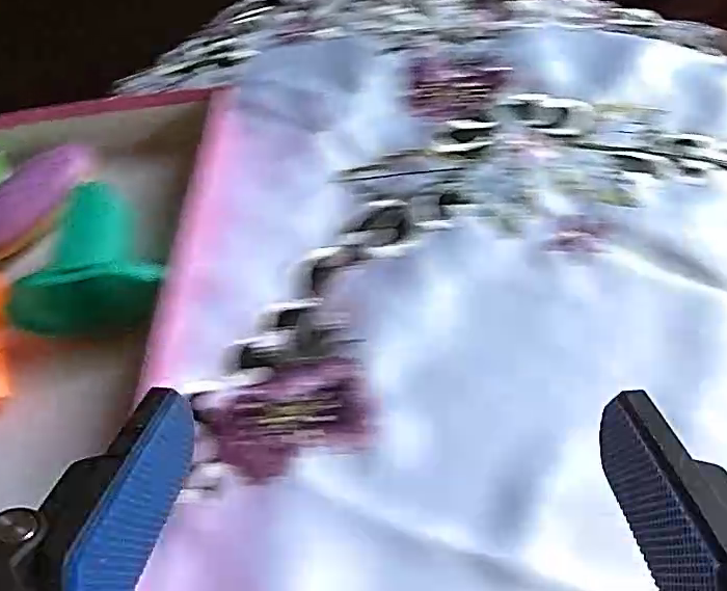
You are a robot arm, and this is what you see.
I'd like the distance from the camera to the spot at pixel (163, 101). It's roughly 31.0 centimeters from the lens.
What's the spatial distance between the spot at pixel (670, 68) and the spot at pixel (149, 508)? My estimate is 38.5 centimeters.
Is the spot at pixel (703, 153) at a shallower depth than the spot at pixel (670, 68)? Yes.
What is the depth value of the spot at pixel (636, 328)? Maybe 24.5 centimeters.
